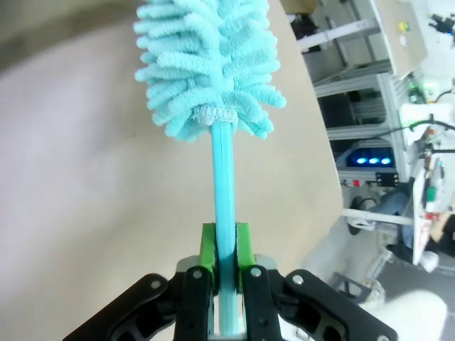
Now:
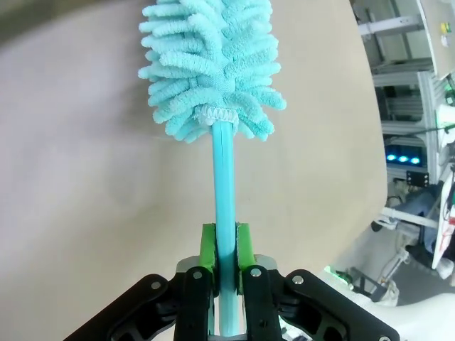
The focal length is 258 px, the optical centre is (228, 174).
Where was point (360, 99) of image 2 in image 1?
[299, 113]
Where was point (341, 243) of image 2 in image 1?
[295, 254]
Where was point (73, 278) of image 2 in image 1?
[36, 301]
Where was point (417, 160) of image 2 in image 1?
[388, 161]
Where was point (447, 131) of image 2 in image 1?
[412, 129]
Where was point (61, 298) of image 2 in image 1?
[29, 320]
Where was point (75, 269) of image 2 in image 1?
[37, 293]
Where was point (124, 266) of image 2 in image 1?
[78, 290]
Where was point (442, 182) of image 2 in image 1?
[413, 179]
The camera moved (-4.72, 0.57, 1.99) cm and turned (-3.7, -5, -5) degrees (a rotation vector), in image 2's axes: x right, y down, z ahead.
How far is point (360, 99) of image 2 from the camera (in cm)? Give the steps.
In image 1: (299, 113)
Lens distortion: too large to triangulate
Depth by eye ~ 34.2 cm
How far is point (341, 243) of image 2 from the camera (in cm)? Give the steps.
In image 1: (295, 254)
Lens distortion: too large to triangulate
Depth by eye ~ 37.3 cm
